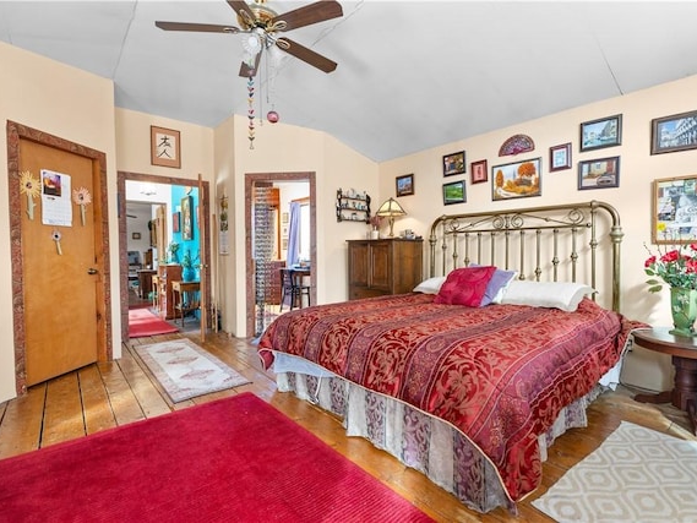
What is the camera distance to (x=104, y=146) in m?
3.46

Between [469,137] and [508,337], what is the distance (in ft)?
8.74

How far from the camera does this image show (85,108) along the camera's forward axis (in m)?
3.27

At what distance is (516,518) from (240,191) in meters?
3.94

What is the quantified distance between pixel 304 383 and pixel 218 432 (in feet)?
2.14

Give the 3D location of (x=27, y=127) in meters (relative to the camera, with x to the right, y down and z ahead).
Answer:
(-2.44, -1.02, 2.79)

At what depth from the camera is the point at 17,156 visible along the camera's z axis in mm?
2717

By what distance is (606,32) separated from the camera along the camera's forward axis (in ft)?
7.23

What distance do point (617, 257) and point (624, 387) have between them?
1.01 meters

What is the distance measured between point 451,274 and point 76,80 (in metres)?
3.72

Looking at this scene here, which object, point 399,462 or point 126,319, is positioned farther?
point 126,319

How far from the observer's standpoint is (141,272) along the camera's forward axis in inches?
322

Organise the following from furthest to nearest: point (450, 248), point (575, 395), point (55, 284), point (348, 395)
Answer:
point (450, 248)
point (55, 284)
point (348, 395)
point (575, 395)

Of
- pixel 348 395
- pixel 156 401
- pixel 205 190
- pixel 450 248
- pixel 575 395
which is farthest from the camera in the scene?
pixel 205 190

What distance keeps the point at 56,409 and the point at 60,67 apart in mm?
2742

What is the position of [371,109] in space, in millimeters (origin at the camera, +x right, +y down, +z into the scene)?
(255, -1608, 3677)

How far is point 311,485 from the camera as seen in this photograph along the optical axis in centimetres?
158

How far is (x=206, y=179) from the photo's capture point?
471 cm

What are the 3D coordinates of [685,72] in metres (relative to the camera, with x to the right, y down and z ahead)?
(2.34, -1.31, 2.31)

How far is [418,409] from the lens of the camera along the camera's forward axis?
152 centimetres

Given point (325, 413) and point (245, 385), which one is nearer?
point (325, 413)

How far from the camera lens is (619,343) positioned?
2214 mm

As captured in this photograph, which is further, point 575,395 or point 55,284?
point 55,284
